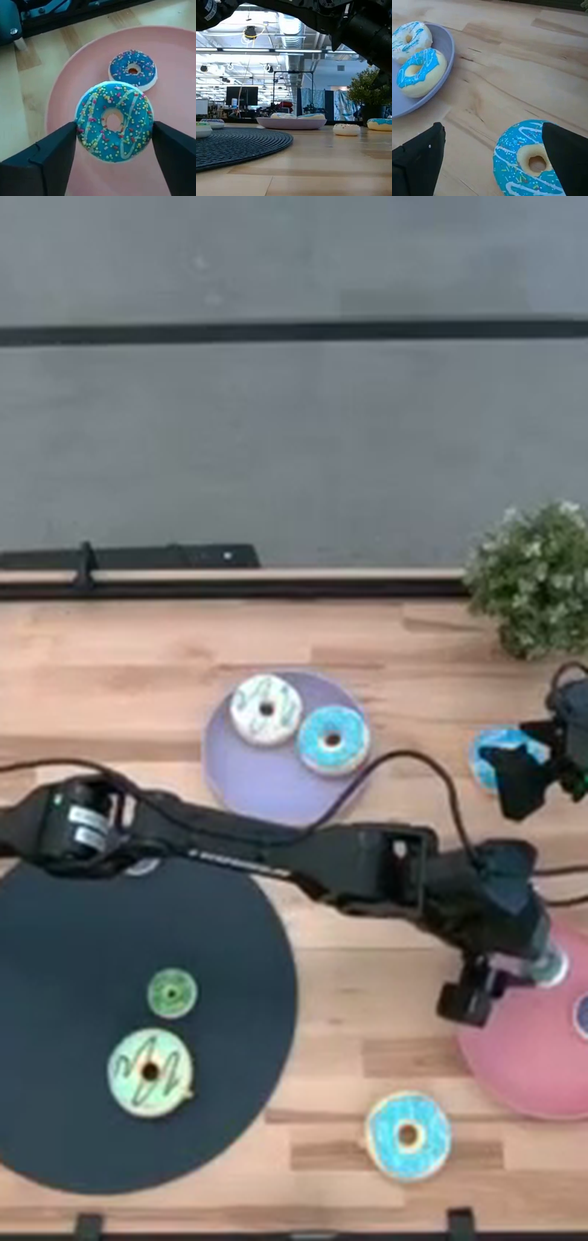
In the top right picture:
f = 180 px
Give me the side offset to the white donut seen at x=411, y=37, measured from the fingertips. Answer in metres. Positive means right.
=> -0.124
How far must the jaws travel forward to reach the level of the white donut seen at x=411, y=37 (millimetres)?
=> 227
